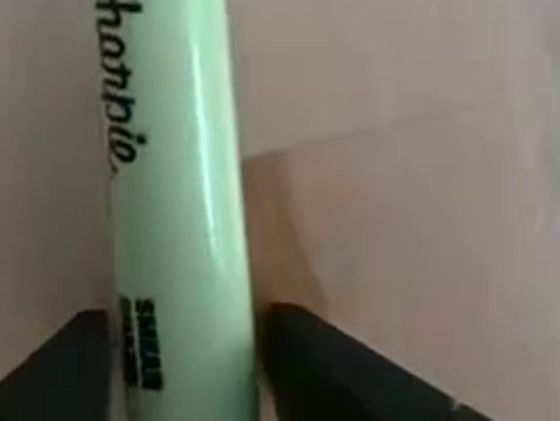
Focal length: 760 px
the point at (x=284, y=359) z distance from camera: 87 millimeters
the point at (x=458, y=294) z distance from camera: 94 millimeters
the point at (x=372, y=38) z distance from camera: 86 millimeters
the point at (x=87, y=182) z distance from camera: 82 millimeters
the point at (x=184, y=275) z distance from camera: 78 millimeters
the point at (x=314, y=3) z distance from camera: 84 millimeters
